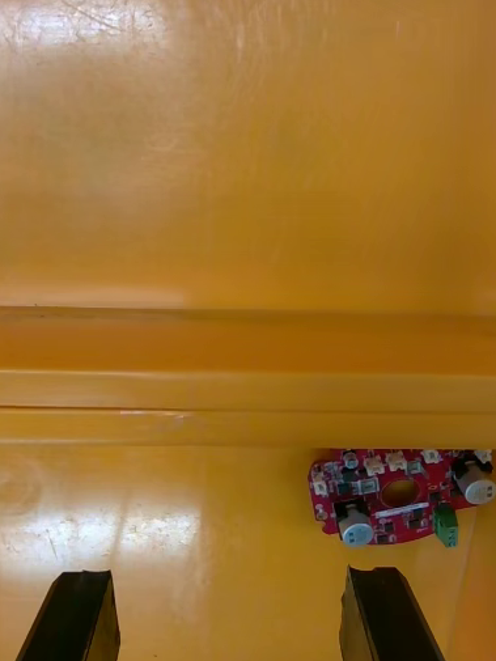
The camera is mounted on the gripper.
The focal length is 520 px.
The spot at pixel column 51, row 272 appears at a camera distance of 9 inches.
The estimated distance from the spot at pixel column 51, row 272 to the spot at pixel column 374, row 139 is 6 inches.
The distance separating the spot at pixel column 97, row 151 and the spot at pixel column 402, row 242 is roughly 5 inches.
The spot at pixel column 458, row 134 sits 9 inches from the camera.
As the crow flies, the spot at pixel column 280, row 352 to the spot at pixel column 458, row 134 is 5 inches.
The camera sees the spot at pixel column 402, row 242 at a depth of 9 inches.
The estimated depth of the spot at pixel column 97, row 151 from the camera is 9 inches.
